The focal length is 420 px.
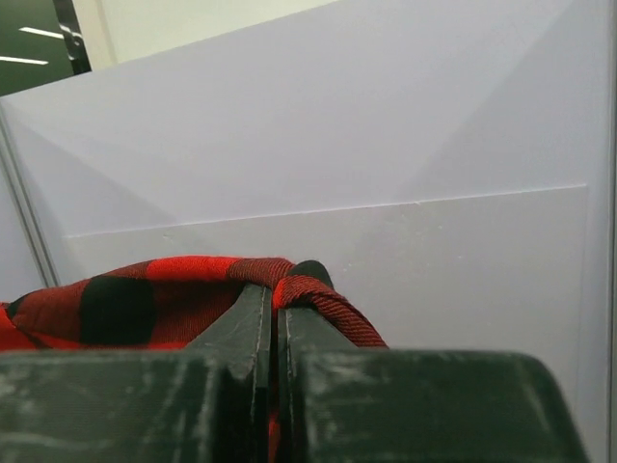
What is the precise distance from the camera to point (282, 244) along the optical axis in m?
0.851

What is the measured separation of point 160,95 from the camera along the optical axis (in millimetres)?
821

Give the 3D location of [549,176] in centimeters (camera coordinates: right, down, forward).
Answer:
(39.1, -9.0, 69.9)

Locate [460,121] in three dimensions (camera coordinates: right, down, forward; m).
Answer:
(0.251, -0.184, 0.707)

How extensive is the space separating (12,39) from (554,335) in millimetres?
3066

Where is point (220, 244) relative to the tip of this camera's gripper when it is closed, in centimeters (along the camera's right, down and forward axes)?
(-17.9, 1.1, 73.9)

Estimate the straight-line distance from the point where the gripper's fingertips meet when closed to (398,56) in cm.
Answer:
65.2

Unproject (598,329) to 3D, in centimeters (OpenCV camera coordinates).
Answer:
(50.5, 17.1, 75.1)

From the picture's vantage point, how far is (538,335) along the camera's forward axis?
779 mm

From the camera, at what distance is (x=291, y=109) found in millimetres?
768

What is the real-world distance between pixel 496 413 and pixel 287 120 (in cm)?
77.7

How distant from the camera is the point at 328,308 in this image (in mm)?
106

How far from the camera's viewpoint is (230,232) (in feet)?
2.868

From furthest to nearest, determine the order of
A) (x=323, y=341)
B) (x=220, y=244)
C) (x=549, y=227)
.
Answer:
(x=220, y=244) → (x=549, y=227) → (x=323, y=341)

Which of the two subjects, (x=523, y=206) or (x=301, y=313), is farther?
(x=523, y=206)

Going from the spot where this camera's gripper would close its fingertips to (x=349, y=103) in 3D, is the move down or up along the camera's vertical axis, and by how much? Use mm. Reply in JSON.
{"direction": "up", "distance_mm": 243}

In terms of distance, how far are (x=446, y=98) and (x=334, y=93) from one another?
19.0 centimetres

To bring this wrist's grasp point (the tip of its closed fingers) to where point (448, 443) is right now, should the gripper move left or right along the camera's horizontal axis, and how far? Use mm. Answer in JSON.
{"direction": "right", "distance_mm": 22}

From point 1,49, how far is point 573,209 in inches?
120.64

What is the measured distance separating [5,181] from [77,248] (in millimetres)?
218

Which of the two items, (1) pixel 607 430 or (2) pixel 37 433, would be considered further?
(1) pixel 607 430

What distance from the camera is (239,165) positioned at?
2.706ft

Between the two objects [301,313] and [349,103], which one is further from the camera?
[349,103]

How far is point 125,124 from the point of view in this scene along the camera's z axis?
0.857 m

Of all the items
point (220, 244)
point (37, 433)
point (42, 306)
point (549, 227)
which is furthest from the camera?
point (220, 244)

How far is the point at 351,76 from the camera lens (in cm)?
72.7

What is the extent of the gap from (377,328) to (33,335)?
0.731m
